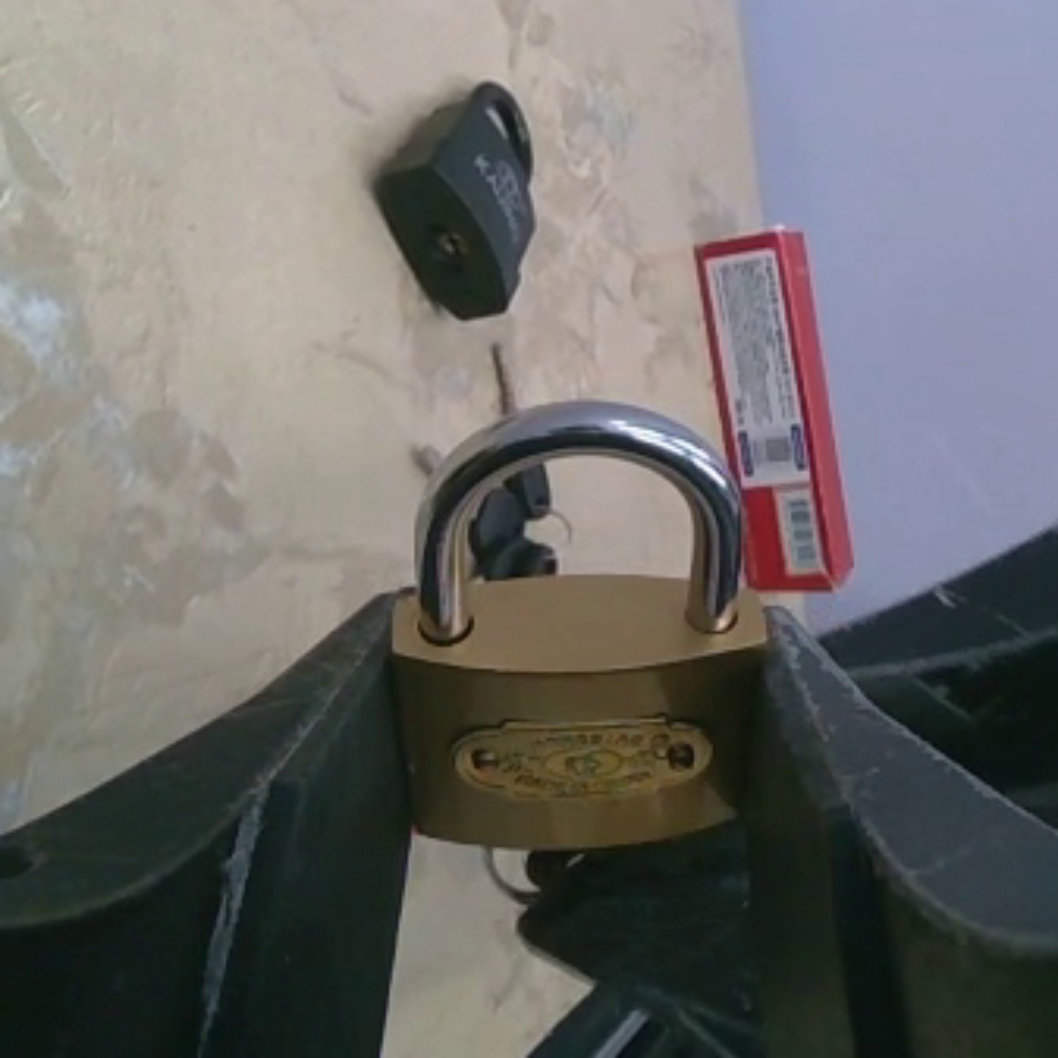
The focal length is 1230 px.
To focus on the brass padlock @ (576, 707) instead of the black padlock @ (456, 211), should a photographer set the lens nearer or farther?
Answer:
Nearer.
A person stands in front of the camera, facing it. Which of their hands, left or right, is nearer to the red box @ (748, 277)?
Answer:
Left.
